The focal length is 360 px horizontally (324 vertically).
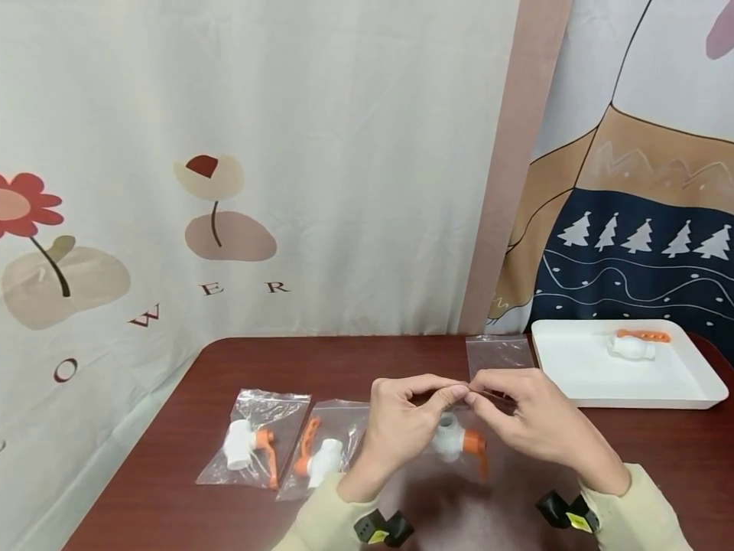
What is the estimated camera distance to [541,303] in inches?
25.59

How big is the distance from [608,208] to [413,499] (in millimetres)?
545

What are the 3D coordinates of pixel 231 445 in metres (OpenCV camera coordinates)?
(-0.197, 0.278, 0.567)

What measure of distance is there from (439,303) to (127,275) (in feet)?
1.629

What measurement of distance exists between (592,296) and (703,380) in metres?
0.229

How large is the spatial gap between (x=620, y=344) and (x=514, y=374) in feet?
1.277

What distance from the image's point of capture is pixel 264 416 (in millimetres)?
626

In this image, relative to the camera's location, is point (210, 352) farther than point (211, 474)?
Yes

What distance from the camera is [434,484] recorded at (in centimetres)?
48.1

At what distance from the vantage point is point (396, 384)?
1.211 ft

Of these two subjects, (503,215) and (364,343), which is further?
(364,343)

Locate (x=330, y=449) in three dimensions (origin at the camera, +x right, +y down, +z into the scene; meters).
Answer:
(-0.051, 0.279, 0.535)

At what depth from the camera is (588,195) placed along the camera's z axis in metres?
0.492

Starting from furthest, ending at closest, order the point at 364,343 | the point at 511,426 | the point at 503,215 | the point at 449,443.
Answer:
the point at 364,343 > the point at 503,215 > the point at 449,443 > the point at 511,426

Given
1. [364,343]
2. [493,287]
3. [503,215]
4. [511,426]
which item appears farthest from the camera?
[364,343]

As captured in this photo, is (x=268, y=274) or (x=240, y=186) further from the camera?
(x=268, y=274)

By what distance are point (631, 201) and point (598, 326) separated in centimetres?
27.9

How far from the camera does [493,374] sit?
1.163 feet

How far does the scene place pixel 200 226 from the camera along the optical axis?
61.2 centimetres

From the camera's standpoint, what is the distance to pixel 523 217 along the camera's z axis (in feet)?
1.746

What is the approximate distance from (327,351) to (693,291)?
2.259ft

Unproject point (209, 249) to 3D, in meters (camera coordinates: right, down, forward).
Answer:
(-0.257, -0.049, 0.642)

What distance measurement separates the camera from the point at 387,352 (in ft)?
2.351
